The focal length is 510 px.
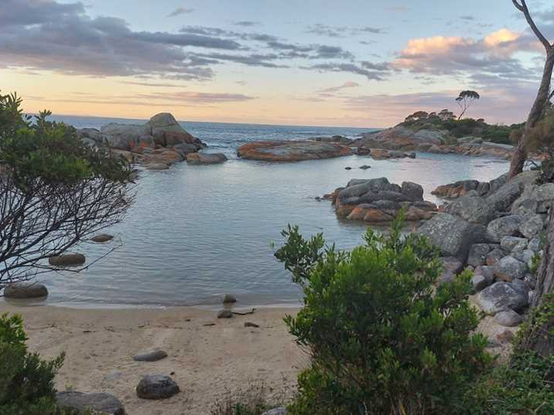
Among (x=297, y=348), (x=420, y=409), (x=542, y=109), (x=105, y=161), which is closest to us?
(x=420, y=409)

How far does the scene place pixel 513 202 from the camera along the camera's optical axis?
18.5 meters

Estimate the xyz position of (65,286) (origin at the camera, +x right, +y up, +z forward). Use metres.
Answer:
(-5.65, -2.12, 13.96)

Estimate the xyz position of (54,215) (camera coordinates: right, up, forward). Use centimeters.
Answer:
(-284, -10, 667)

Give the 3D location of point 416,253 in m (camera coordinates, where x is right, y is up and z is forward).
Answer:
(1.43, -0.47, 5.19)

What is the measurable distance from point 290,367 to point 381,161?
49455mm

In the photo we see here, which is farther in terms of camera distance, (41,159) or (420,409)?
(41,159)

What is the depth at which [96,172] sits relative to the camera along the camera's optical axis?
21.3ft

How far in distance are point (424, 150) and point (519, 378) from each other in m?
71.9

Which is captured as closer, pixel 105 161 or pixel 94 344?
pixel 105 161

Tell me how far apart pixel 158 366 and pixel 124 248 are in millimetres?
8887

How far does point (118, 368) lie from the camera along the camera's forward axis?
936cm

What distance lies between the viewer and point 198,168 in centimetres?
4685

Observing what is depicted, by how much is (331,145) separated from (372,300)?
61052mm

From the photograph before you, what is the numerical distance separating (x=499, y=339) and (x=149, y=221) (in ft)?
53.6

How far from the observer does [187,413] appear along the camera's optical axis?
7.59 m

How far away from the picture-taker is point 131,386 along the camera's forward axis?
8603 mm

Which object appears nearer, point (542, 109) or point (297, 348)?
point (297, 348)

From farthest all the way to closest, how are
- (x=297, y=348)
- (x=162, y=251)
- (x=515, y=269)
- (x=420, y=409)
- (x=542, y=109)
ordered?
1. (x=542, y=109)
2. (x=162, y=251)
3. (x=515, y=269)
4. (x=297, y=348)
5. (x=420, y=409)

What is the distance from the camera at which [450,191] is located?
103 feet

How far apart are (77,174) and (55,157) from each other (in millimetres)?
290

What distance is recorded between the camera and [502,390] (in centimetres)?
519

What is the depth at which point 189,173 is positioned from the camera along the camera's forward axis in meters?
42.3
